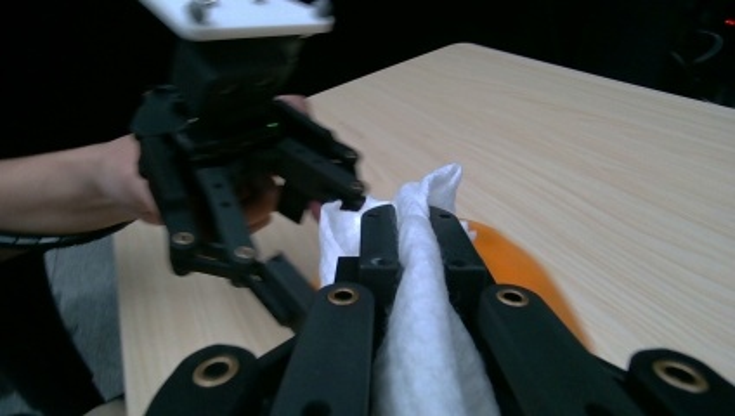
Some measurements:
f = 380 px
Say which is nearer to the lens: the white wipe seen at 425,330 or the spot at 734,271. The white wipe seen at 425,330 is closer.
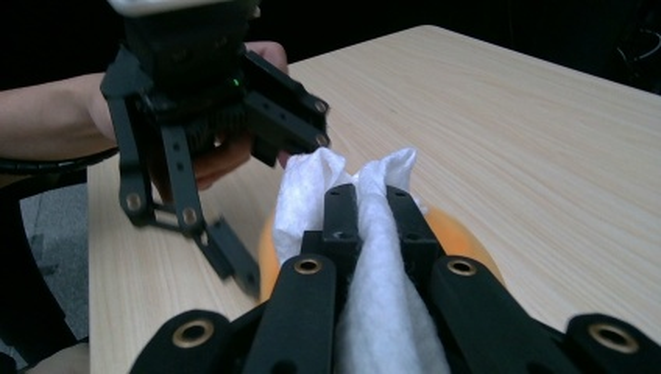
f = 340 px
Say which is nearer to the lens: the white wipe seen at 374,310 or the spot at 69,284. The white wipe seen at 374,310 is closer.
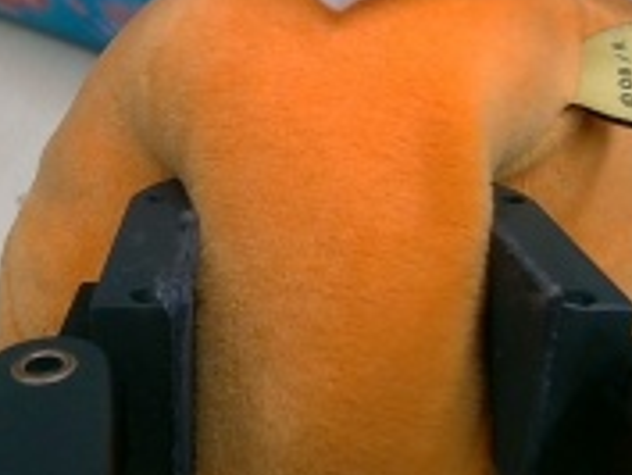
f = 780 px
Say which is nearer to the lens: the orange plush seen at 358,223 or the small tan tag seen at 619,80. The orange plush is closer.
